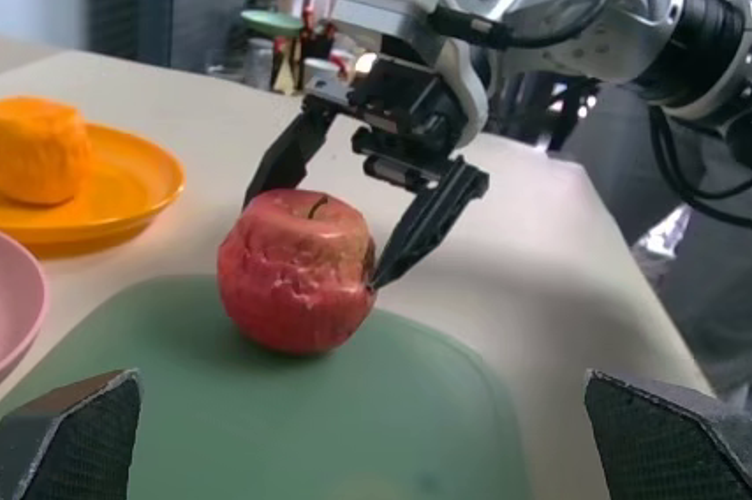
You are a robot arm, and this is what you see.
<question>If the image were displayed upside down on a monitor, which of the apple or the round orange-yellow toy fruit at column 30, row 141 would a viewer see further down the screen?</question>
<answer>The round orange-yellow toy fruit.</answer>
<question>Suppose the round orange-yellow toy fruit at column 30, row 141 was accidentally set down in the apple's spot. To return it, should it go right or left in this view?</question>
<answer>Left.</answer>
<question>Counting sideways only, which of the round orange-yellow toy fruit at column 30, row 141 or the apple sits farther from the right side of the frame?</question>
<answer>The round orange-yellow toy fruit.</answer>
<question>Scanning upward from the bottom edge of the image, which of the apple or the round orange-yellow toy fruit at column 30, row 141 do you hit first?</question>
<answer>The apple.</answer>
